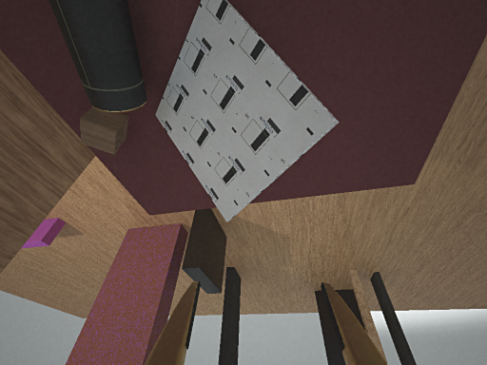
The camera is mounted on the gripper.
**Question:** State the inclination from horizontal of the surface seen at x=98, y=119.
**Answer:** 89 deg

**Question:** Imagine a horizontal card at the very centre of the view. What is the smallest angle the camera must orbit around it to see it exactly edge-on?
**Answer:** 44 deg

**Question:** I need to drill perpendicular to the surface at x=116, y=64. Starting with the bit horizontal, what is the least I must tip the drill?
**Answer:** 48 deg

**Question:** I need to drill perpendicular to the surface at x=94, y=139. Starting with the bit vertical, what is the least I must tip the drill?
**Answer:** 0 deg

